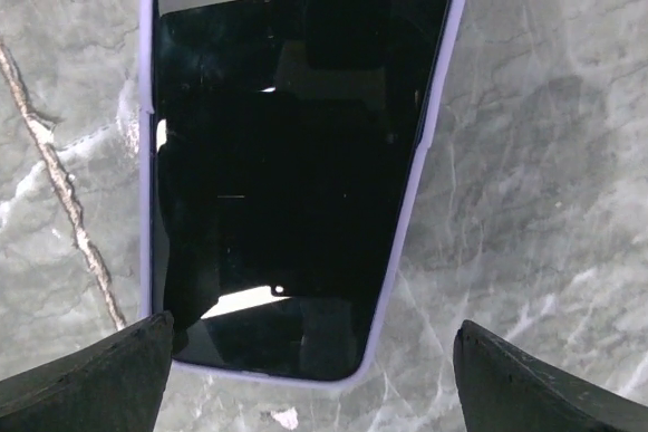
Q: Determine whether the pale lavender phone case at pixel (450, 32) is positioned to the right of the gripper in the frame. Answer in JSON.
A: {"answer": true}
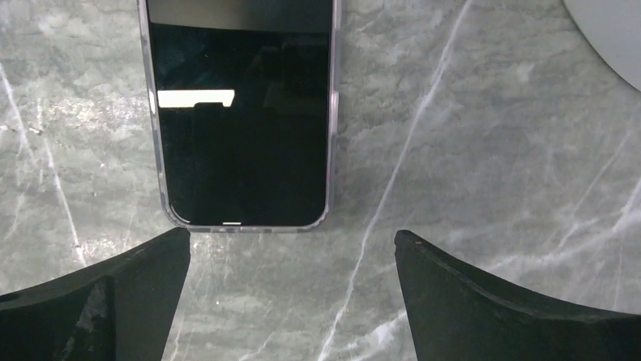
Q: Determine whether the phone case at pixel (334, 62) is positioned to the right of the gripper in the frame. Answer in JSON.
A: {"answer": true}
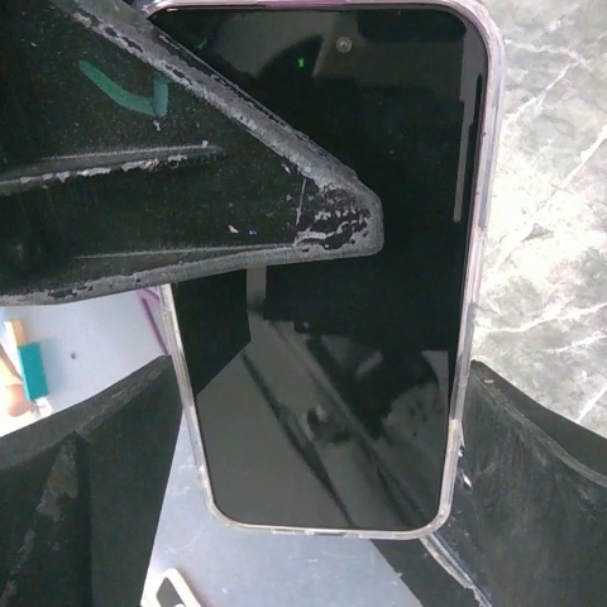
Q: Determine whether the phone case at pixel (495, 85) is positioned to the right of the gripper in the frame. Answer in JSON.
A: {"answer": true}
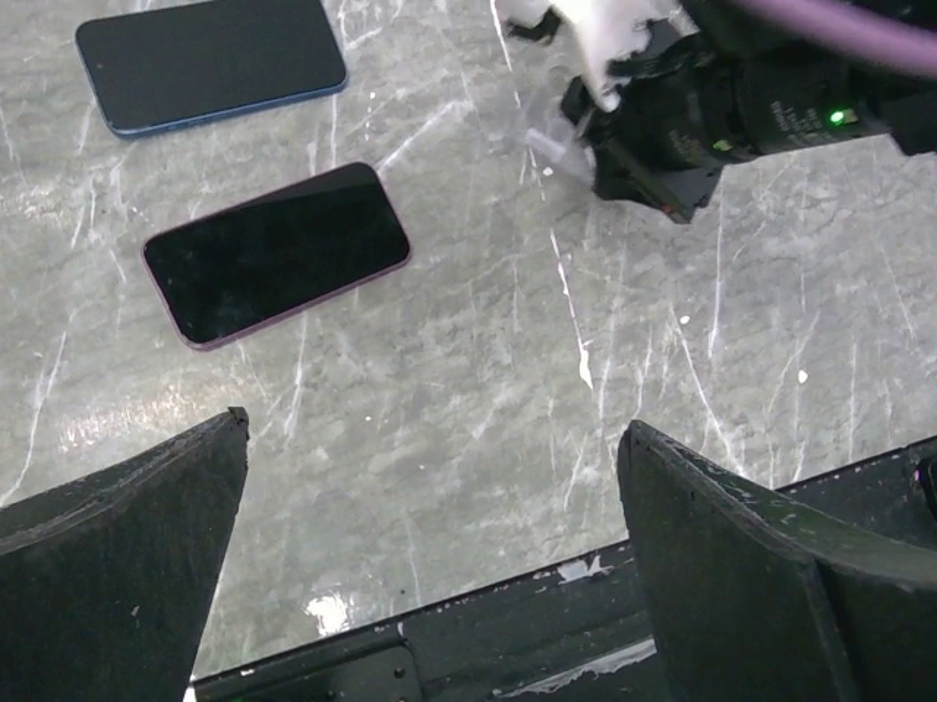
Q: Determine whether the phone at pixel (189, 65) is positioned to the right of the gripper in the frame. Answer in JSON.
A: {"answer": false}
